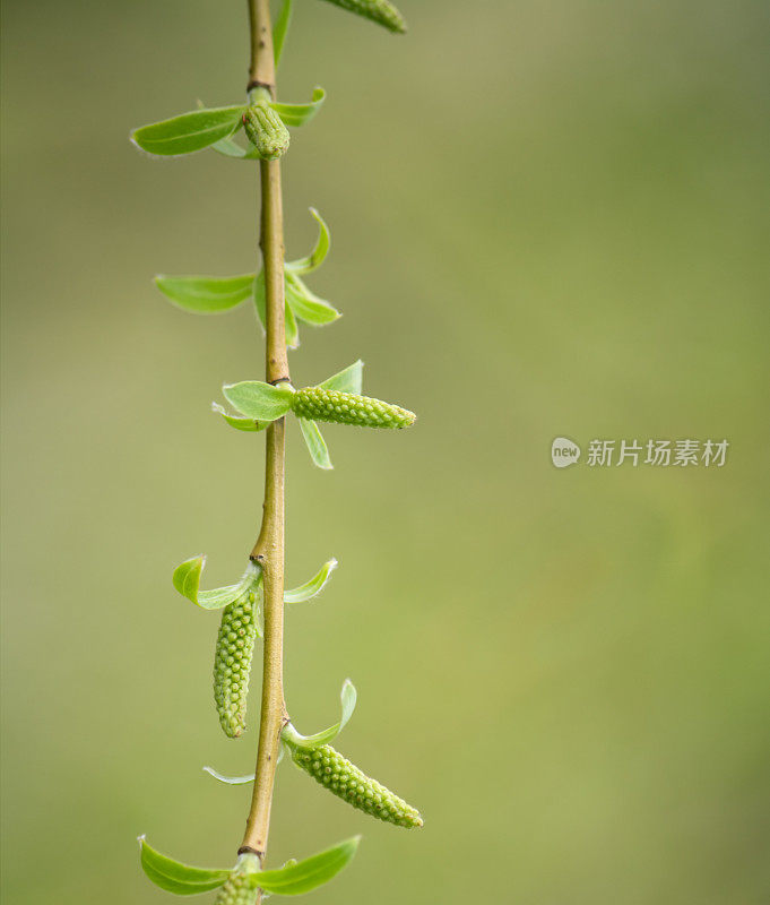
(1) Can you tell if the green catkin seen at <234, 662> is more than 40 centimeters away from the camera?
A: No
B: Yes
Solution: A
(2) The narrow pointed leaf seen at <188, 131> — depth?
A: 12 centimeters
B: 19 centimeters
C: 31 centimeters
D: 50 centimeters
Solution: B
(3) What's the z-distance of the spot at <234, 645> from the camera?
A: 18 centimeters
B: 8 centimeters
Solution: A
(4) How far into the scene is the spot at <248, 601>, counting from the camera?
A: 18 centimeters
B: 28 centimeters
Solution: A
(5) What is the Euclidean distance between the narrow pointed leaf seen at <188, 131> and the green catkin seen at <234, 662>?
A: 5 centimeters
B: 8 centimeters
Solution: B
